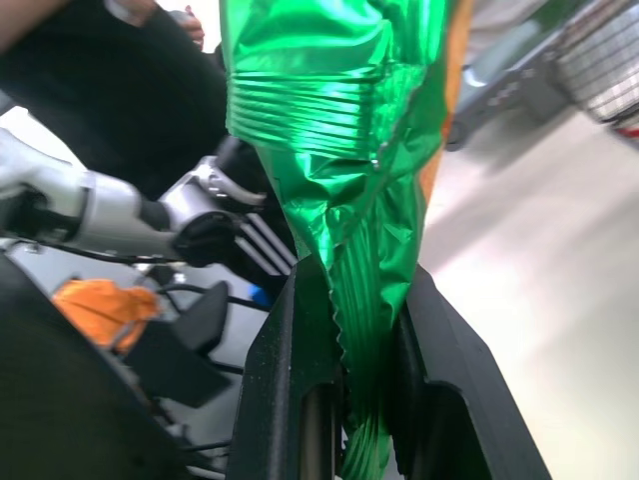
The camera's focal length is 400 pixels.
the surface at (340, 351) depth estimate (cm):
6
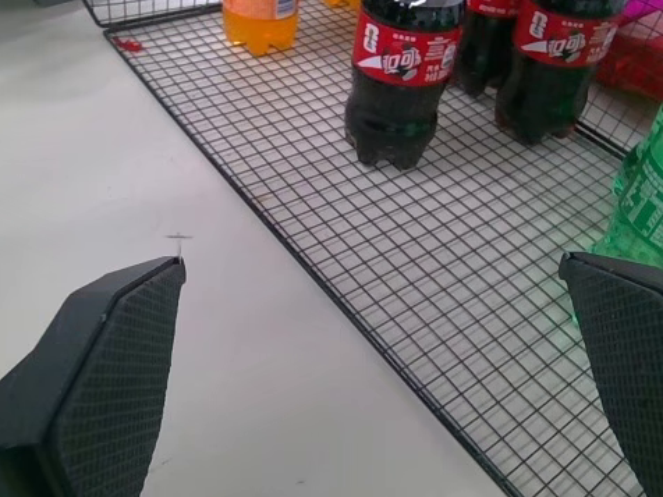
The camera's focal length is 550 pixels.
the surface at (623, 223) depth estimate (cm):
25
